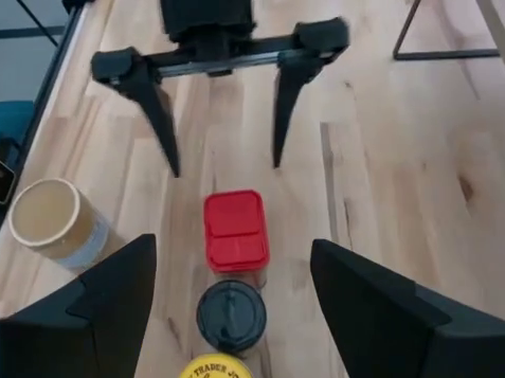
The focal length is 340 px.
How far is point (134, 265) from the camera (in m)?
0.08
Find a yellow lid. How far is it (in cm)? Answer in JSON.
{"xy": [219, 365], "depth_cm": 20.0}
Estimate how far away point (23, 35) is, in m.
1.77
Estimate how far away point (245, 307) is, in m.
0.22
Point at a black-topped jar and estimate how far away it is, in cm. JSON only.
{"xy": [231, 307], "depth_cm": 21.8}
